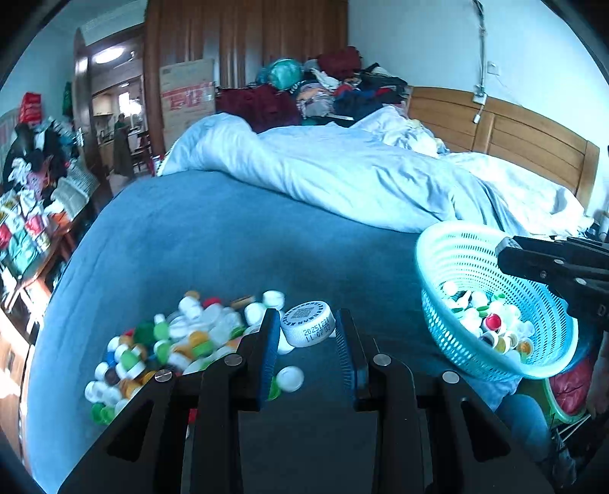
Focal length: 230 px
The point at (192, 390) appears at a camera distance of 62 millimeters.
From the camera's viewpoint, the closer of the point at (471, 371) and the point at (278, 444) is the point at (278, 444).
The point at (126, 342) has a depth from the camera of 258 millimeters.
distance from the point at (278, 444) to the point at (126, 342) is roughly 259 millimeters
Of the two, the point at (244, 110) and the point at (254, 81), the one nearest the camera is the point at (244, 110).
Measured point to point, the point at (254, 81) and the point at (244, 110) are 573 millimeters apart.
